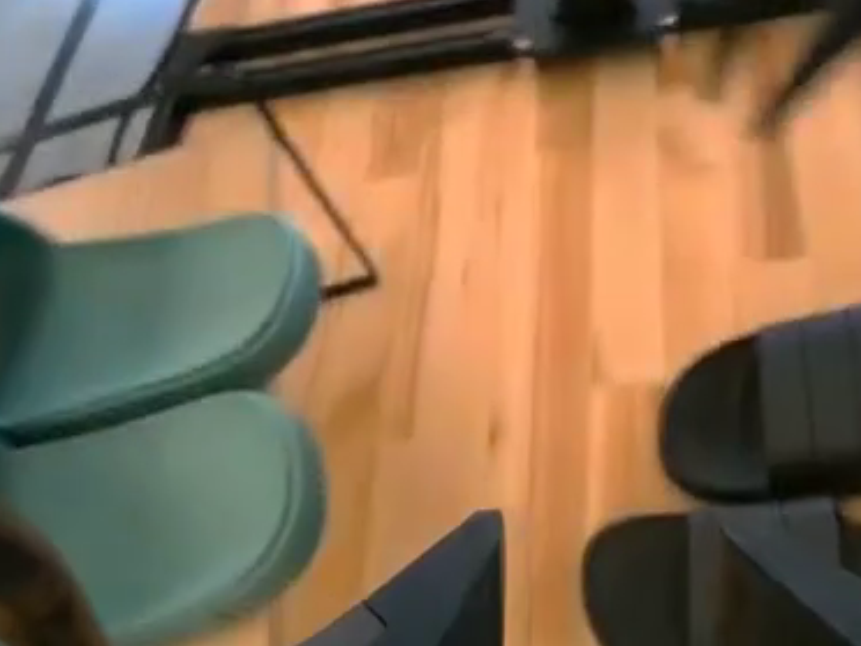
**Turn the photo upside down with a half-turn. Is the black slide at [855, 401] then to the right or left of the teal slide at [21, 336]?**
left

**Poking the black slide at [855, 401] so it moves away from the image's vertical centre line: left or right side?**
left

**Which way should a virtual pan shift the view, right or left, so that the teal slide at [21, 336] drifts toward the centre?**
left

